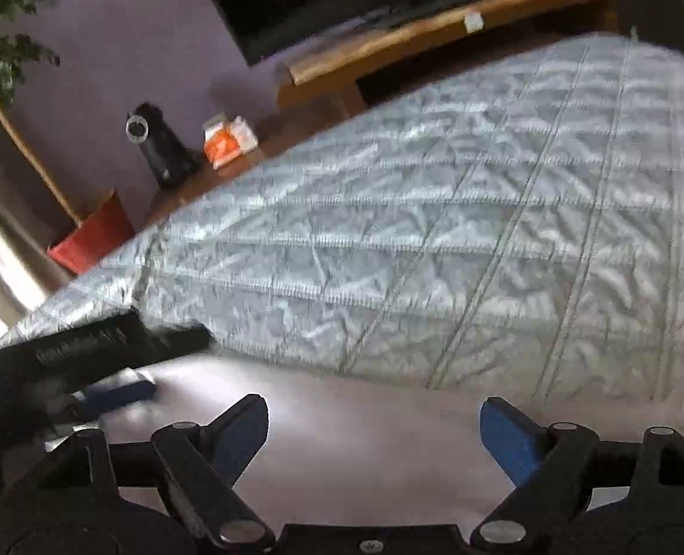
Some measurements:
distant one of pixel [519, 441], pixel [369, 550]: Pixel [519, 441].
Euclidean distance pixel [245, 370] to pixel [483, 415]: 5 in.
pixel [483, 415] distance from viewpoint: 5 in.
